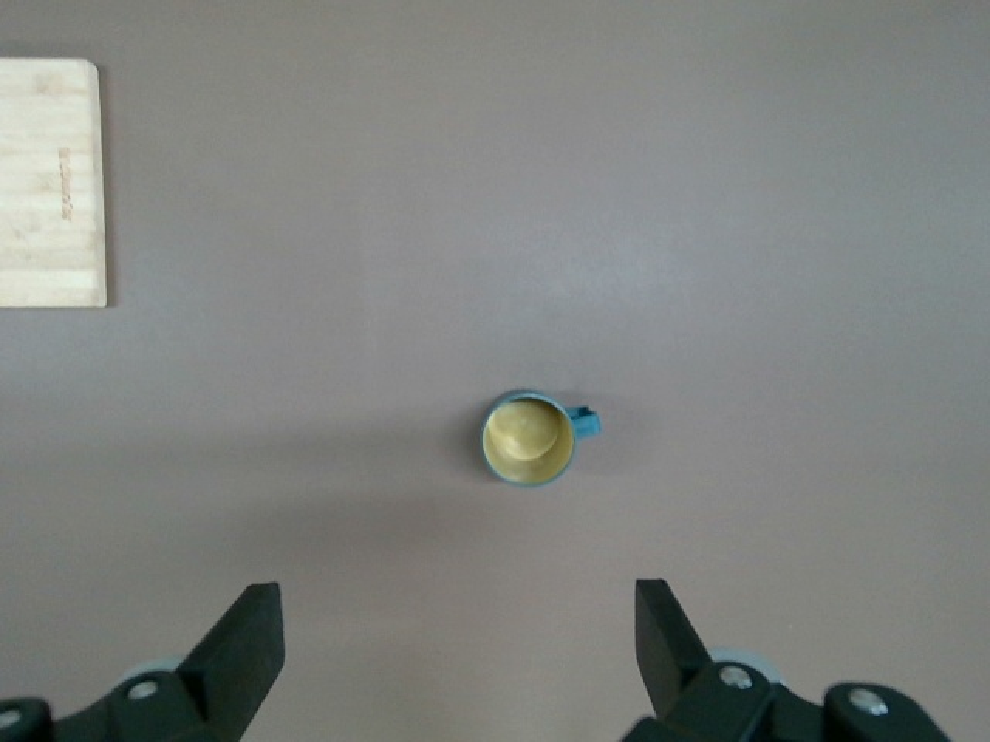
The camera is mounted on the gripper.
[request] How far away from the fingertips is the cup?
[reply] 0.45 m
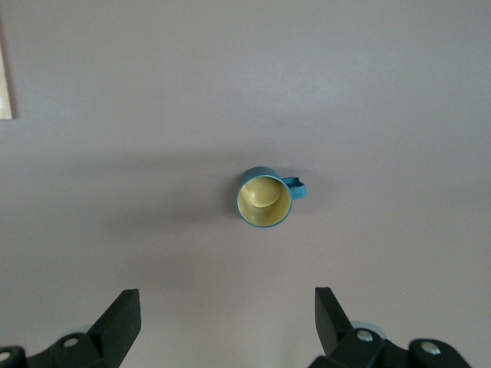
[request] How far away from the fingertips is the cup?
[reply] 0.37 m
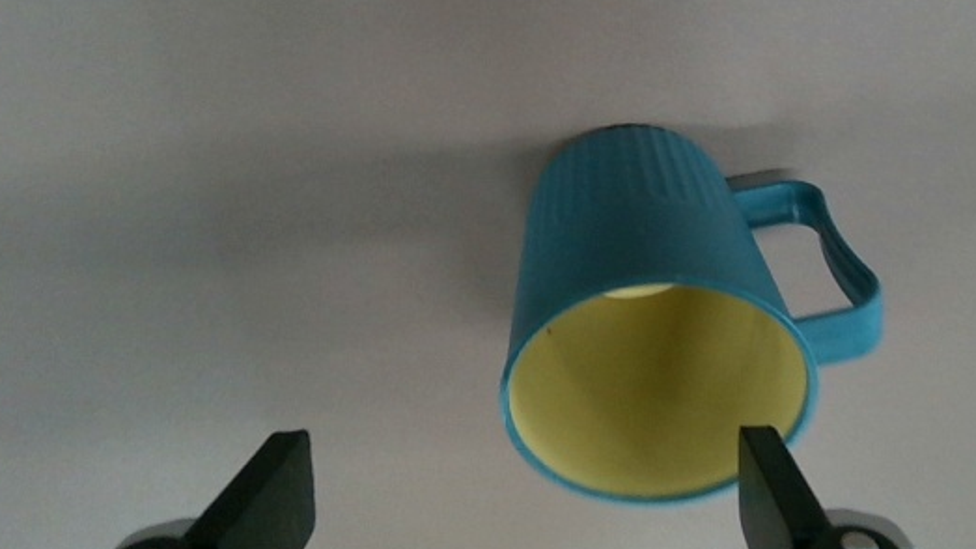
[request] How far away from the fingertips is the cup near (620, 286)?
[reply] 0.04 m
